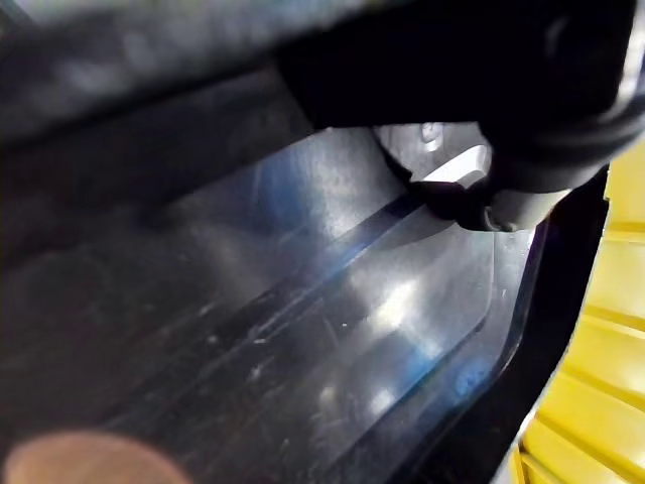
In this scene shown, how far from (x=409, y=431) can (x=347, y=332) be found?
0.190ft

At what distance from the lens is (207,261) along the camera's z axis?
0.239 ft

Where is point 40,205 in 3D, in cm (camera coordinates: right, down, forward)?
(-5.1, -1.0, 5.6)

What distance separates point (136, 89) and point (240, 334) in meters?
0.057

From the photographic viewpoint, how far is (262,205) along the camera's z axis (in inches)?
3.02

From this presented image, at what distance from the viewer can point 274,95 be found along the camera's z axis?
0.071 metres

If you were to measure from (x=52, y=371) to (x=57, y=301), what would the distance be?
0.048 feet

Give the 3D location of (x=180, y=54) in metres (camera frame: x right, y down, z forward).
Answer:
(-0.028, -0.038, 0.058)

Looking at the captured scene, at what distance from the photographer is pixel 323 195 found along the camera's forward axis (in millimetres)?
84

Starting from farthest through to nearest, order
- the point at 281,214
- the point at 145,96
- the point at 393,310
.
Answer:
the point at 393,310 → the point at 281,214 → the point at 145,96

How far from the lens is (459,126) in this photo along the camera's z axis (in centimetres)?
9.9

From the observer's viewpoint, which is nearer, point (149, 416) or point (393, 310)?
point (149, 416)

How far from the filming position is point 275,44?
64 mm

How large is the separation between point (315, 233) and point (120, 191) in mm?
45

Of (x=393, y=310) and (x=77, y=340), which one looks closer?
(x=77, y=340)

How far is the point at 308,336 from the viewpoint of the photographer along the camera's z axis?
0.092 metres

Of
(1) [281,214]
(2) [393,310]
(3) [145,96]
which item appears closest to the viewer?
(3) [145,96]

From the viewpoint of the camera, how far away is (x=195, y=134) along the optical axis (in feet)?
0.216

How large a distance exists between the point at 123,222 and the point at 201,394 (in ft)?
0.148

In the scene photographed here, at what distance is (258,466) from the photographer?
0.304 feet

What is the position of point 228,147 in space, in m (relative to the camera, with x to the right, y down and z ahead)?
(-0.023, -0.025, 0.070)

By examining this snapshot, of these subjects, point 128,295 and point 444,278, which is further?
point 444,278

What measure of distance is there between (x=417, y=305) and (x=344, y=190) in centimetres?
5.1
